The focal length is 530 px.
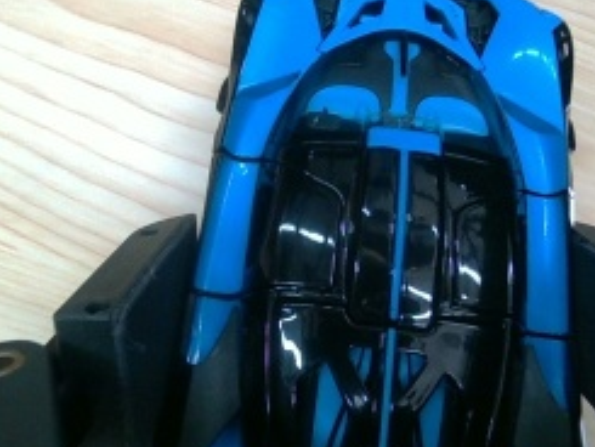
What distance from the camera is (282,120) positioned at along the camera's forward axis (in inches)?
3.34

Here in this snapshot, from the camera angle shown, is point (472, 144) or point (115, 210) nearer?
point (472, 144)

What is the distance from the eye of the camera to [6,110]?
0.14 metres

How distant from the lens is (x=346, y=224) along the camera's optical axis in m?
0.08

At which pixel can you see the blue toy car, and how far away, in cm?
[392,156], 8.2 cm

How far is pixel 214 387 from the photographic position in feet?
0.25

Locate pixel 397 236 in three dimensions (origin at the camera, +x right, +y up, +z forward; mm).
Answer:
(15, -2, 78)

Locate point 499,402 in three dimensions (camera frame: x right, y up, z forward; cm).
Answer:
(2.9, -2.6, 7.4)

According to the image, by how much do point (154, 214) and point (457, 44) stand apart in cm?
7.9

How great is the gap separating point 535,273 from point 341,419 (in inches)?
1.44

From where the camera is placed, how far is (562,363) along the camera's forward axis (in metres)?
0.07

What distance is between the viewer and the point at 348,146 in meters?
0.08

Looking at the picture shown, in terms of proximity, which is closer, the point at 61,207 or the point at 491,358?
the point at 491,358

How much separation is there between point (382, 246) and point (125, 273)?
0.04 m

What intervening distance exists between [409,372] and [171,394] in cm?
3.5

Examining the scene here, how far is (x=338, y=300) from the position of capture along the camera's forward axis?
7.7cm

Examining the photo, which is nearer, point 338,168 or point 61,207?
point 338,168

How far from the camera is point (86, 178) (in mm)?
132
